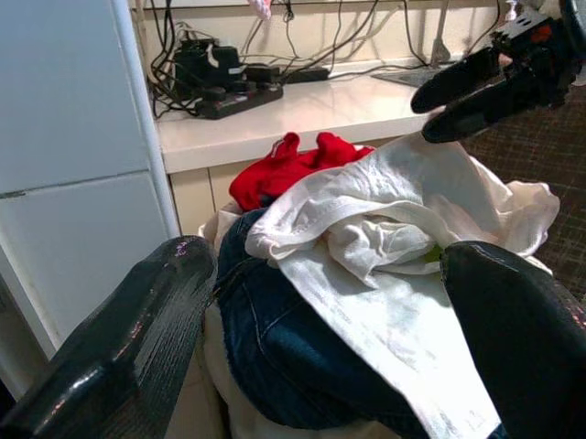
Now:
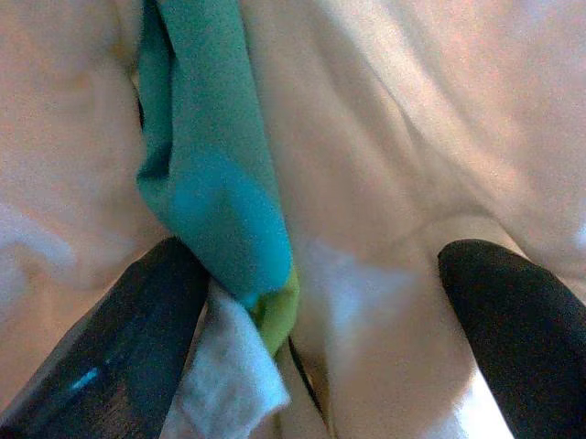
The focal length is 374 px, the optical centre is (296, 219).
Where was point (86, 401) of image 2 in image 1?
on the gripper
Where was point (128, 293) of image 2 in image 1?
on the gripper
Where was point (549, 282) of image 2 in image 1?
on the gripper
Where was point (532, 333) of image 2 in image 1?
on the gripper
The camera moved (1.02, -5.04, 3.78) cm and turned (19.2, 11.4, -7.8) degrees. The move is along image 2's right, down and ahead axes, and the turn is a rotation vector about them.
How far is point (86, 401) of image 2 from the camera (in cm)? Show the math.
Match in image 1: it moves with the camera, so can't triangulate
Estimated depth: about 5.3 cm
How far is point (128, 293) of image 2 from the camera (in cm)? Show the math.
Match in image 1: it moves with the camera, so can't triangulate
Estimated depth: about 6.7 cm
